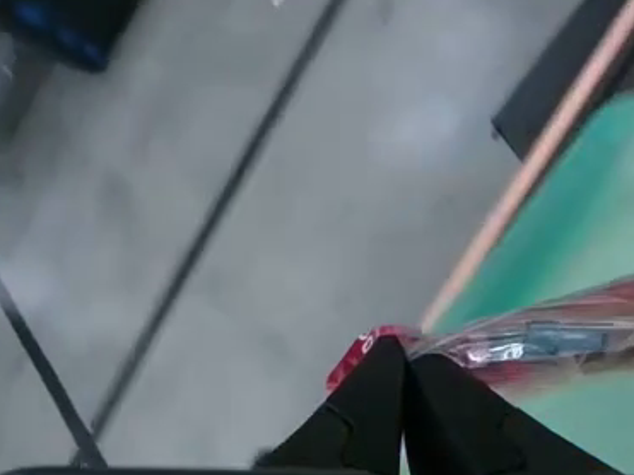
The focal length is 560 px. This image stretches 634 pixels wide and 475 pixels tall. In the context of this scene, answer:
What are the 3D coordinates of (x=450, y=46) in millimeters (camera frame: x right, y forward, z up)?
(339, 1406, 482)

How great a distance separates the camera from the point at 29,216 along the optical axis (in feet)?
8.196

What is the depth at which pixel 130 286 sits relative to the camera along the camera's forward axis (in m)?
1.937

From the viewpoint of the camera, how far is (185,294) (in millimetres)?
1752

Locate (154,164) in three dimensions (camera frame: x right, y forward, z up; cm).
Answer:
(-58.6, 205.2, 26.1)

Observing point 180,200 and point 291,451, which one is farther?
point 180,200

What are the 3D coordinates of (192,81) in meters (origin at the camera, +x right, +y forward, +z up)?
(-0.450, 2.060, 0.566)

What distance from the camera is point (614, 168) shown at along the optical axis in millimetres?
253

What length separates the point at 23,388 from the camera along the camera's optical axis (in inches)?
84.76

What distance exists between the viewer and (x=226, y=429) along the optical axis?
1.492m

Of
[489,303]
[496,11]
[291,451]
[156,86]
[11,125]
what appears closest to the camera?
[291,451]

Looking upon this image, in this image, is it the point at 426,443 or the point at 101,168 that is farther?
the point at 101,168

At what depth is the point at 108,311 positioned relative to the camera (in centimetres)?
196.9

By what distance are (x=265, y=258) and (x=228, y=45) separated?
85.8cm

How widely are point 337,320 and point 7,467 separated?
1.535 metres

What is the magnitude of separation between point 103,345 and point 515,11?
5.387 ft

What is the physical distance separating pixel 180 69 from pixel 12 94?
115.2 cm

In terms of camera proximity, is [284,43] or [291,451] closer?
[291,451]

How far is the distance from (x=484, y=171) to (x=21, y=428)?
1916mm

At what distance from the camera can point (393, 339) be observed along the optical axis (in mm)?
101

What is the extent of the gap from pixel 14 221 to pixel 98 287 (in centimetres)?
81.9

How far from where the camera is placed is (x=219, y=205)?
1773mm

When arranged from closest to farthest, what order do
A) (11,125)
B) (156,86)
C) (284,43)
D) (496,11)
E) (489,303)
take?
(489,303) → (496,11) → (284,43) → (156,86) → (11,125)
